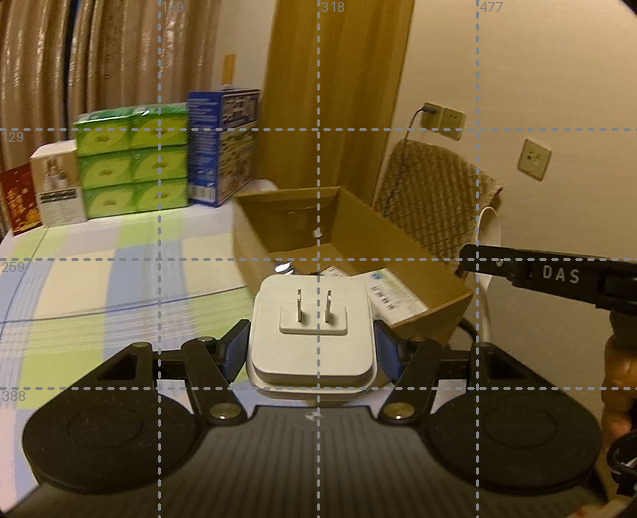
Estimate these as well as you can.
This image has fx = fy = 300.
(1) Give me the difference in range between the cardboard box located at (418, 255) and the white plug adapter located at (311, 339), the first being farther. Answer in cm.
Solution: 28.9
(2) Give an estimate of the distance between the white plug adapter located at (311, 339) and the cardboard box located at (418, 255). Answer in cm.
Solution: 32.9
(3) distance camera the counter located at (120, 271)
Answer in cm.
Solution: 46.2
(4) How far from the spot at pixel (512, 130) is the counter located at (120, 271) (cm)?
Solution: 99.0
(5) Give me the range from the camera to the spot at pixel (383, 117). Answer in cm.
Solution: 99.3
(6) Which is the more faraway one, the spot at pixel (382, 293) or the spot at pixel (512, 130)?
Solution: spot at pixel (512, 130)
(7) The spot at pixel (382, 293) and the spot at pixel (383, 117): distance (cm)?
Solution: 81.0
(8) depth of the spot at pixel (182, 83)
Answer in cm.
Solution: 125.6
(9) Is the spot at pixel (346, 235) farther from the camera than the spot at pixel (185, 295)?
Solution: yes
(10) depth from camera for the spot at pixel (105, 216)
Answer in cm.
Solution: 59.3
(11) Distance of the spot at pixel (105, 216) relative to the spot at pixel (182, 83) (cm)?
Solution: 104.6
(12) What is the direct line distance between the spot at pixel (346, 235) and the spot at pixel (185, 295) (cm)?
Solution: 32.0
